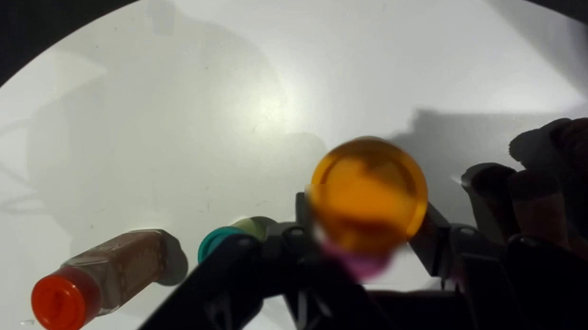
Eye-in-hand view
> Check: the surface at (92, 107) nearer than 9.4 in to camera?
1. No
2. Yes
1
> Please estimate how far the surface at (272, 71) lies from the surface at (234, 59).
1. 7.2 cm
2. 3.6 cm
2
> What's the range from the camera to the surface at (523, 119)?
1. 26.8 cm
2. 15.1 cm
1
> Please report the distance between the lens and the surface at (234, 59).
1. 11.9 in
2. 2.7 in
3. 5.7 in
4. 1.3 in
1
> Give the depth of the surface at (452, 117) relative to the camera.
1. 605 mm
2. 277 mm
2
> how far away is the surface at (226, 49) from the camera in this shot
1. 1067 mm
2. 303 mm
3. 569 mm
2
